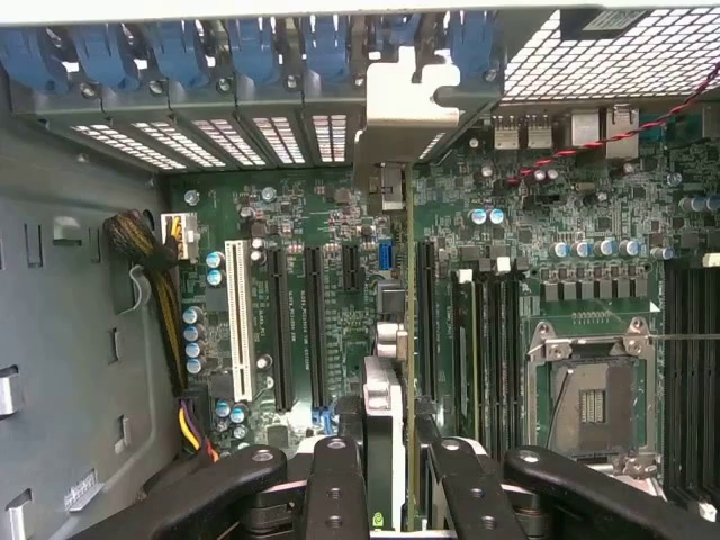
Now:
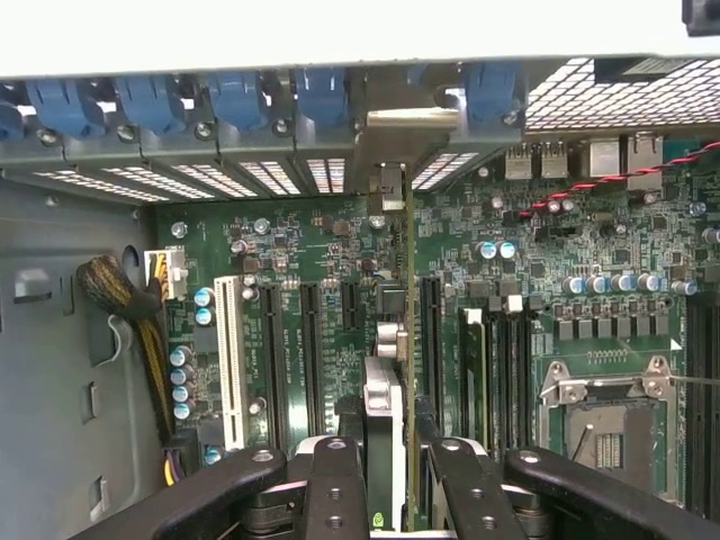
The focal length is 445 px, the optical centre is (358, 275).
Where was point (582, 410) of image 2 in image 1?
[567, 367]
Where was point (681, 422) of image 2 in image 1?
[659, 380]
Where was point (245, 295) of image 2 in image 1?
[254, 256]
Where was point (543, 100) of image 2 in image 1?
[525, 68]
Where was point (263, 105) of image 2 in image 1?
[276, 62]
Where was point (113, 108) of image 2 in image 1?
[145, 66]
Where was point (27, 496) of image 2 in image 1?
[64, 416]
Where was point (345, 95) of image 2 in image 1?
[347, 54]
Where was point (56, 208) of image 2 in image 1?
[86, 165]
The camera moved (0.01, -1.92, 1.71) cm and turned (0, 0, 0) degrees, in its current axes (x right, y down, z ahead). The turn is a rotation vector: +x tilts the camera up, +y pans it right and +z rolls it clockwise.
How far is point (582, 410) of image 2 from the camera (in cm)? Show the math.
In image 1: (567, 367)
Lens distortion: small
With the camera's turn undone = (567, 367) rotated by (0, 0, 0) degrees = (567, 367)
Parallax in y = 367 - 410 = -43 px
Pixels from centre = 367 - 275 = 92 px
Depth = (focal length * move down - pixels from centre * move ahead) / parallax = (445 * (-1.92) - 92 * 1.71) / (-43) = (-854.4 - 157.32) / (-43) = -1011.72 / (-43) = 23.5 cm
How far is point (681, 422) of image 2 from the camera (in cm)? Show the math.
In image 1: (659, 380)
Lens distortion: small
With the camera's turn undone = (659, 380) rotated by (0, 0, 0) degrees = (659, 380)
Parallax in y = 380 - 422 = -42 px
Pixels from centre = 380 - 275 = 105 px
Depth = (focal length * move down - pixels from centre * move ahead) / parallax = (445 * (-1.92) - 105 * 1.71) / (-42) = (-854.4 - 179.55) / (-42) = -1033.95 / (-42) = 24.6 cm
